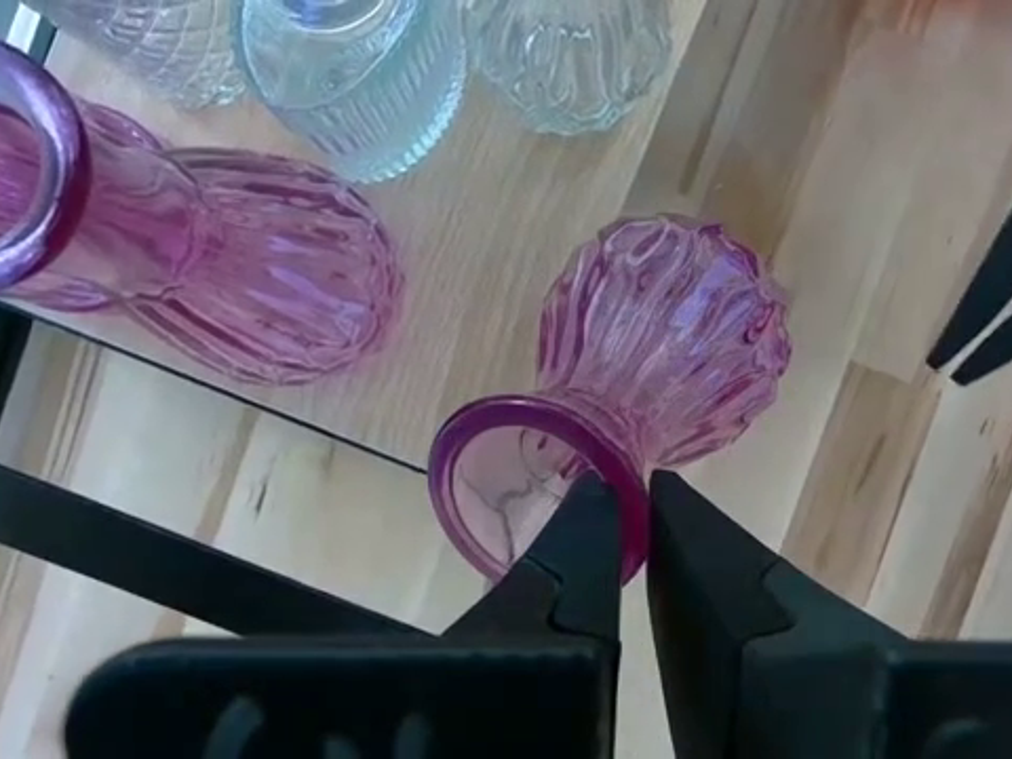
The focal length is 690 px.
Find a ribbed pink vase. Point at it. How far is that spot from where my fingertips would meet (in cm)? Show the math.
Where the fingertips would meet: pixel (639, 504), depth ~ 11.0 cm
Ribbed pink vase: pixel (663, 325), depth ~ 13.8 cm
Forward = object depth - fingertip depth = 13.8 - 11.0 = 2.8 cm
Right of the fingertips ~ 0.7 cm
Down from the fingertips ~ -3.1 cm
Distance = sqrt(forward**2 + right**2 + down**2) = sqrt(2.8**2 + 0.7**2 + (-3.1)**2) = 4.2 cm
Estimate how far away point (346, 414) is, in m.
0.234
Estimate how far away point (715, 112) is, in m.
0.282
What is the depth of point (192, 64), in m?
0.207
